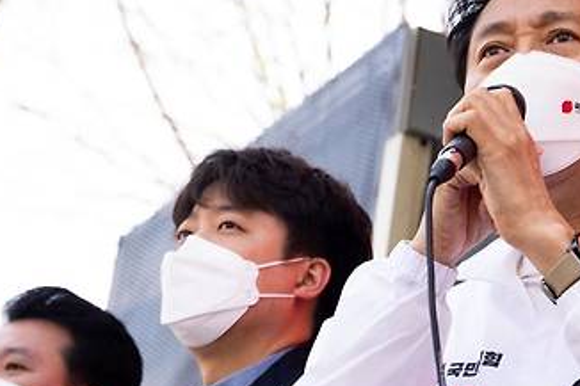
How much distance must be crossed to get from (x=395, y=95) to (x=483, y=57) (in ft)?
6.70

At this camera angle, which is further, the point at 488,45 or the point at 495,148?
the point at 488,45

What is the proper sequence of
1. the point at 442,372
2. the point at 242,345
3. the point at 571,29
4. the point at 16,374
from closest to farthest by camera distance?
the point at 442,372 < the point at 571,29 < the point at 242,345 < the point at 16,374

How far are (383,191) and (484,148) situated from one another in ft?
7.91

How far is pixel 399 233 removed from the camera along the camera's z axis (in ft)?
15.6

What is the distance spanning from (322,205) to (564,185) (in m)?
1.25

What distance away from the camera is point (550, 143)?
2.62 metres

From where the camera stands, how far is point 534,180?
242cm

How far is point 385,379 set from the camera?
8.44 feet

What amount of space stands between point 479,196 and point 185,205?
4.56ft

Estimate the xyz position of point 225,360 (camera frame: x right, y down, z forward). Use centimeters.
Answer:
(-13, 34, 376)

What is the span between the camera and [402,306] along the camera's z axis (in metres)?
2.61

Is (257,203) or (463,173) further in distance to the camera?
(257,203)

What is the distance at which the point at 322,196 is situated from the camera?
12.8 ft

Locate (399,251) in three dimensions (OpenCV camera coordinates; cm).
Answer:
(16, 8, 268)

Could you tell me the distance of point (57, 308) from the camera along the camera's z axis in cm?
461

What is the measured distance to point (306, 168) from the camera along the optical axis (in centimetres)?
396

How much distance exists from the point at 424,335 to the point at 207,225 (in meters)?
1.32

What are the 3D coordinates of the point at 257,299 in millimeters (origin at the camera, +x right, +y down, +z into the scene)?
(-66, 213, 3727)

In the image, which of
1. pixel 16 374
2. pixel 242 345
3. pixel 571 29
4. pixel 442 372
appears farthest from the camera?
pixel 16 374

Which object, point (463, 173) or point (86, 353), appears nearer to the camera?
point (463, 173)

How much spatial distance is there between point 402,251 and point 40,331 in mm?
2088

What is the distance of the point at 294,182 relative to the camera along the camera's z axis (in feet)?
12.8
